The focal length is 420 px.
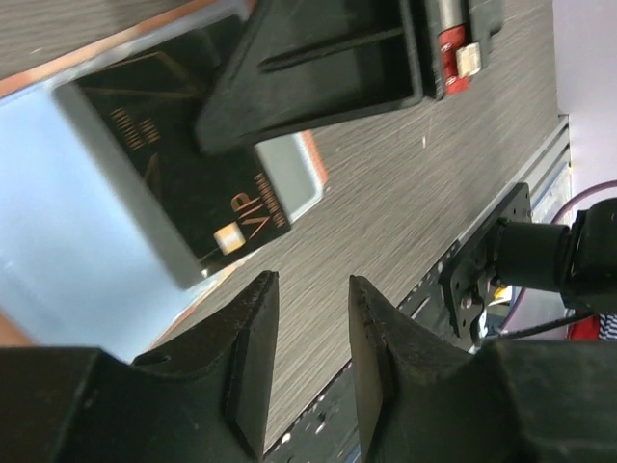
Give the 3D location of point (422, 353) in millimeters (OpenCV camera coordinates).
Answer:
(21, 23, 77)

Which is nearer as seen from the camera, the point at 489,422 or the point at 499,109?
the point at 489,422

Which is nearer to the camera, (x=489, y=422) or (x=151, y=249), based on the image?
(x=489, y=422)

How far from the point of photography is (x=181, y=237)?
163mm

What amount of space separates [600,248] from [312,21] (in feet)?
0.966

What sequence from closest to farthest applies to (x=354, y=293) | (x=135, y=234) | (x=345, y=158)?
(x=354, y=293), (x=135, y=234), (x=345, y=158)

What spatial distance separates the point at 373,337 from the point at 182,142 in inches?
4.08

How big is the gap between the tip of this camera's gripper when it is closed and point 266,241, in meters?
0.037

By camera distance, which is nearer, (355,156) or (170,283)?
(170,283)

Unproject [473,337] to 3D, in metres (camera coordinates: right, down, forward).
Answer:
(0.152, 0.097, 0.378)

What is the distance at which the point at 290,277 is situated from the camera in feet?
0.727

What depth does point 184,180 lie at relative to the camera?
0.514 feet

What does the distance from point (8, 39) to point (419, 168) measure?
249mm

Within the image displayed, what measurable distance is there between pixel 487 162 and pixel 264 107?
1.017 ft

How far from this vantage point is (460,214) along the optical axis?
1.185 ft

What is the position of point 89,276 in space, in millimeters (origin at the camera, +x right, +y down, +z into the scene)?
(-78, 16, 150)

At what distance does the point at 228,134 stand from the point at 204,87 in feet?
0.065

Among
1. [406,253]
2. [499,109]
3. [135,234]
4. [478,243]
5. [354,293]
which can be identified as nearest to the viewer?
[354,293]

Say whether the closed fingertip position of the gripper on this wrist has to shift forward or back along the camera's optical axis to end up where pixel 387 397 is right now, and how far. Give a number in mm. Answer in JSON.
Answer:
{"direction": "back", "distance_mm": 85}

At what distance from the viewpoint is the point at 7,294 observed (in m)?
0.133

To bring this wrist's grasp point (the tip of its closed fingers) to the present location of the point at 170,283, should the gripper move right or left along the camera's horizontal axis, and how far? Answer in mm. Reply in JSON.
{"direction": "left", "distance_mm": 58}

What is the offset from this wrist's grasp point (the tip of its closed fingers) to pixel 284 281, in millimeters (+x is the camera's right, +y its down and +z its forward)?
(-14, 7, 70)

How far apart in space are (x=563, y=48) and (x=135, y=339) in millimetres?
616

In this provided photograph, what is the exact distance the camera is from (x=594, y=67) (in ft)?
1.731

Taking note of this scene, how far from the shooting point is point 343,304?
25.5 cm

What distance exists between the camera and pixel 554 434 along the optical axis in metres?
0.030

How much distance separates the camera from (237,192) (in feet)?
0.546
